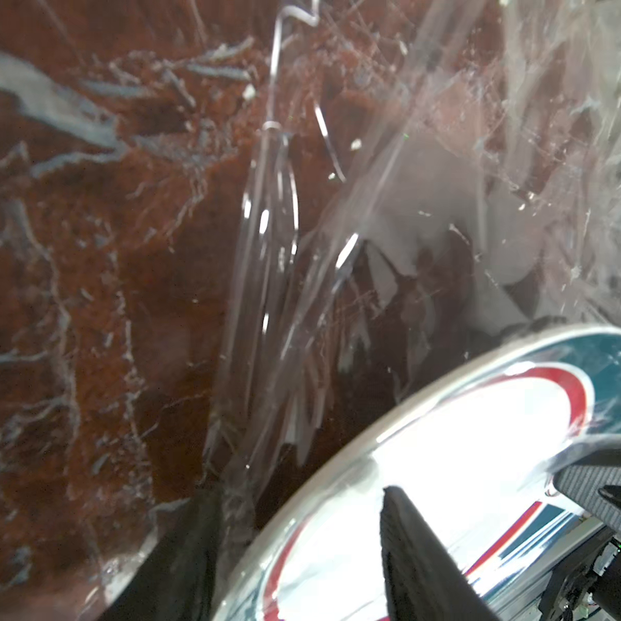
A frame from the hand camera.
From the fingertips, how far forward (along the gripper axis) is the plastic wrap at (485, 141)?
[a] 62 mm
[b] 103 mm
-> [a]
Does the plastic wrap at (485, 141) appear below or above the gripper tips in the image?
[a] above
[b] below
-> [a]
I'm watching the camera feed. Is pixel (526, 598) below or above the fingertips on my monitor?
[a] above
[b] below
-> [b]
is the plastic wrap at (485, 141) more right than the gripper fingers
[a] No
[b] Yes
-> [b]
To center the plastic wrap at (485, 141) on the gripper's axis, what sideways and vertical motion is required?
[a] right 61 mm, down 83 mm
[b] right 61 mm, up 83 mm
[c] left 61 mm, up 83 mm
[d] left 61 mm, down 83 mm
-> [b]
